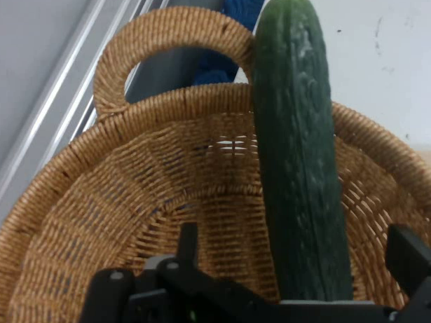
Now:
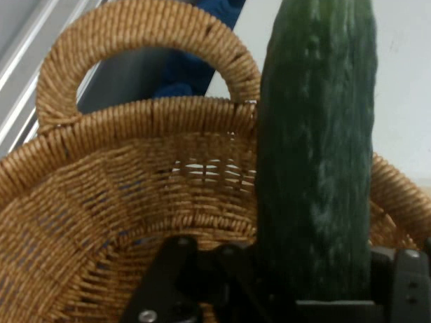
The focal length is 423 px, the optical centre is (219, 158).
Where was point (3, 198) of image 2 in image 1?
[73, 173]
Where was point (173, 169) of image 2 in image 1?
[208, 146]
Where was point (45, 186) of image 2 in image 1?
[104, 163]
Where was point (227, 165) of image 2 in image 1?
[252, 140]
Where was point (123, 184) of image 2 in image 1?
[166, 160]
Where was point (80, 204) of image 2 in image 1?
[132, 178]
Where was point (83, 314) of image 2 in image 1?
[139, 267]
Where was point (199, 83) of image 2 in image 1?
[233, 68]
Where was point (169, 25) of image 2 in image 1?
[192, 28]
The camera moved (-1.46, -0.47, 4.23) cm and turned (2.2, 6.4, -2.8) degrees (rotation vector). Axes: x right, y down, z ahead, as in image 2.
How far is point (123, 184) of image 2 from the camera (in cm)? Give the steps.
In image 1: (166, 160)
Lens distortion: small
Corrected for the turn = (166, 160) rotated by (-2.2, -6.4, 2.8) degrees = (117, 173)
Parallax in y = 173 - 184 = -11 px
Pixels from centre = 173 - 158 = 15 px
Depth = (focal length * move down - pixels from centre * move ahead) / parallax = (423 * (-0.47) - 15 * 4.23) / (-11) = (-198.81 - 63.45) / (-11) = -262.26 / (-11) = 23.8 cm
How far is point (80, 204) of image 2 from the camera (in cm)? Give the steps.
In image 1: (132, 178)
Lens distortion: small
Corrected for the turn = (132, 178) rotated by (-2.2, -6.4, 2.8) degrees = (80, 190)
Parallax in y = 190 - 204 = -14 px
Pixels from centre = 190 - 158 = 32 px
Depth = (focal length * move down - pixels from centre * move ahead) / parallax = (423 * (-0.47) - 32 * 4.23) / (-14) = (-198.81 - 135.36) / (-14) = -334.17 / (-14) = 23.9 cm
